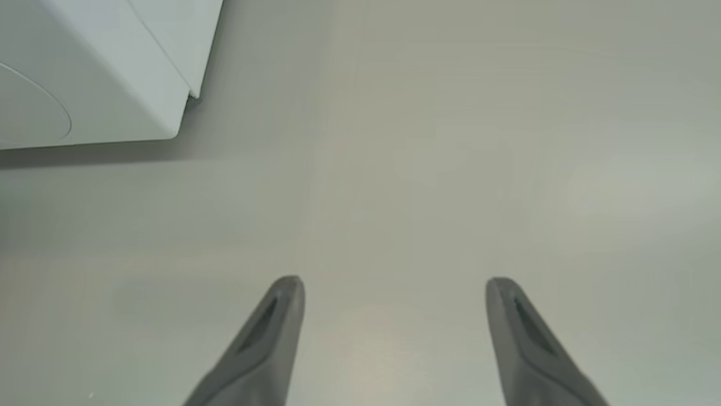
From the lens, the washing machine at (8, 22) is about 0.280 metres away.
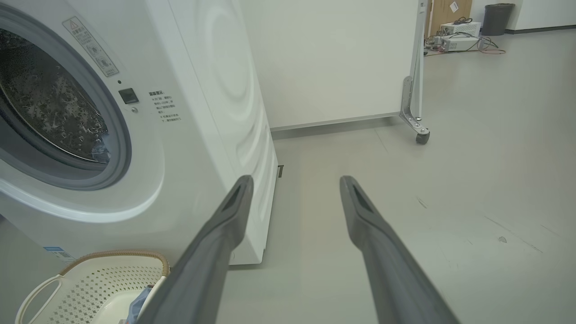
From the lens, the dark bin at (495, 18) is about 2.554 metres away.
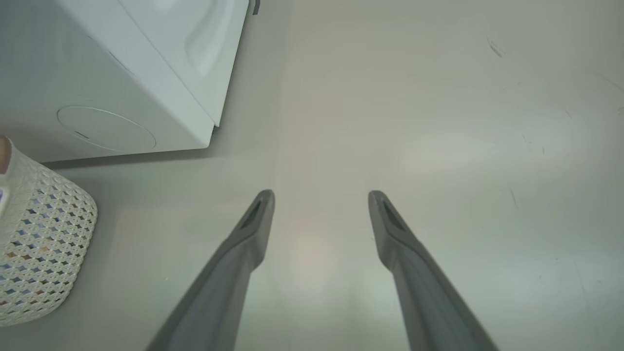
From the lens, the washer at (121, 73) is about 0.247 metres away.
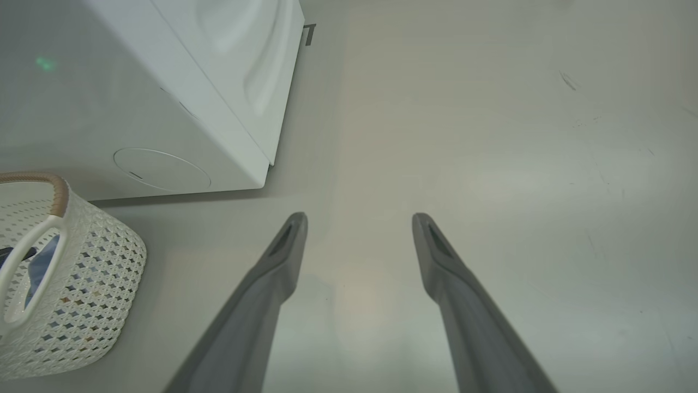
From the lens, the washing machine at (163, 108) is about 0.261 metres away.
